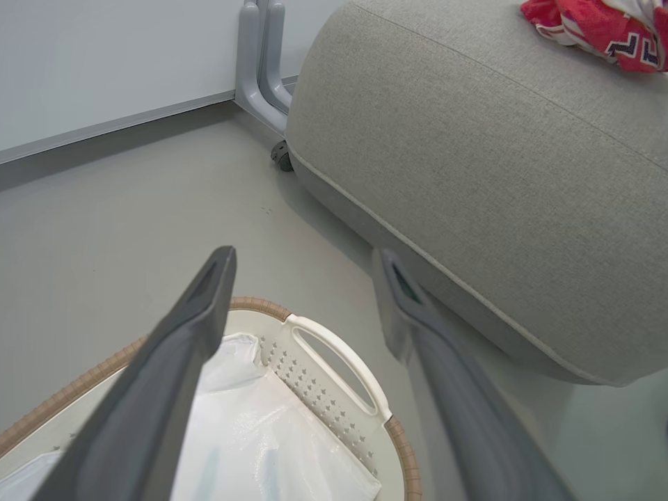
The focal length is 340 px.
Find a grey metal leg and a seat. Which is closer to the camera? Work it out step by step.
Grey metal leg: at (248, 63), depth ≈ 65.0 cm
Seat: at (509, 173), depth ≈ 32.9 cm
Comparison: 32.9 < 65.0
Closer to the camera: seat
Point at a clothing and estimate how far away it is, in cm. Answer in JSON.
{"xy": [586, 28], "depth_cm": 31.0}
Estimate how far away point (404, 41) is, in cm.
36.5
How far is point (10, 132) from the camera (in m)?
0.447
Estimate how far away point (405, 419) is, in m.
0.411
